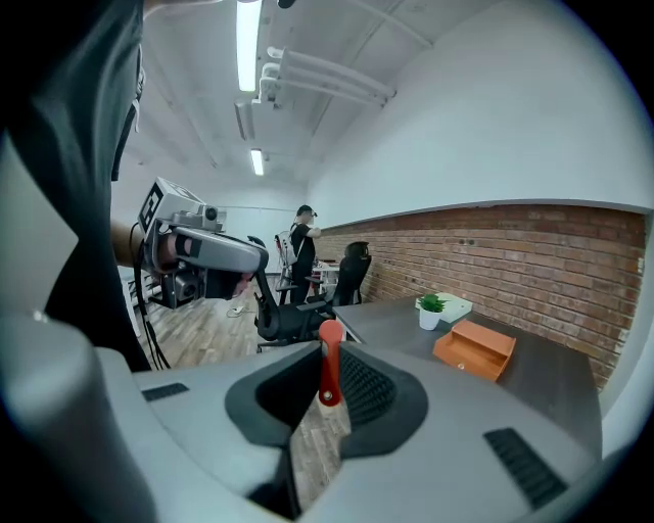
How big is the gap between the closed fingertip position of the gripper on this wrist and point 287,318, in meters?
1.170

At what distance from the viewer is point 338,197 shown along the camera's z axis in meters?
2.530

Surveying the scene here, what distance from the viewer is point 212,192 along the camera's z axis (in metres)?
3.895

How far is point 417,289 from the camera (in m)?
1.241

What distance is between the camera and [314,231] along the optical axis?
201.7 centimetres

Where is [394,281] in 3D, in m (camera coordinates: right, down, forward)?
(0.698, 0.177, 1.514)

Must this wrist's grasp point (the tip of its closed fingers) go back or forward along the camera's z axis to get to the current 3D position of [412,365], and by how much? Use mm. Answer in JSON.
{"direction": "back", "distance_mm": 45}

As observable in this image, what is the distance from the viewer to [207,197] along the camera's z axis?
3.873 m

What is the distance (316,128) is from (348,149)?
0.829 m

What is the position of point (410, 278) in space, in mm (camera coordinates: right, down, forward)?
(765, 130, 1321)

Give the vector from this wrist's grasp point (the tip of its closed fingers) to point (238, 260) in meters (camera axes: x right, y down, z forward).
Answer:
(-0.083, -0.056, 0.037)

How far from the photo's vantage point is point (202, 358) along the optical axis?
3.756 ft

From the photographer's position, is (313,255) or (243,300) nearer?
(313,255)

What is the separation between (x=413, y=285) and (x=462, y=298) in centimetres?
46.2

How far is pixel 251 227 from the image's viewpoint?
4523 mm

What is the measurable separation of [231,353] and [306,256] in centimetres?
145.4

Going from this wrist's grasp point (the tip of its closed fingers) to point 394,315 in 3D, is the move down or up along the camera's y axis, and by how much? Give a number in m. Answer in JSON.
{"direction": "down", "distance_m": 0.232}

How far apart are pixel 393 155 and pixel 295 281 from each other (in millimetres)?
1871

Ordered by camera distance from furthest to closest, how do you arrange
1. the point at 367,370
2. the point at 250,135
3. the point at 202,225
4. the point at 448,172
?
the point at 250,135, the point at 448,172, the point at 202,225, the point at 367,370

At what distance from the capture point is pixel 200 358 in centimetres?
113.8

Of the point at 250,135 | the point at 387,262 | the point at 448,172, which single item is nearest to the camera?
the point at 448,172

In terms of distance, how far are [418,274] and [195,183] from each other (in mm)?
6085

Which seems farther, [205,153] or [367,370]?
[205,153]

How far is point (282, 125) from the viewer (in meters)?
2.136

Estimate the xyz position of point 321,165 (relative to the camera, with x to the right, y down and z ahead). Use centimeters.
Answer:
(-15.4, -247.3, 347.8)

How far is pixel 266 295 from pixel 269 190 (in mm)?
4606

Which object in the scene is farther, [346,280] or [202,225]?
[346,280]
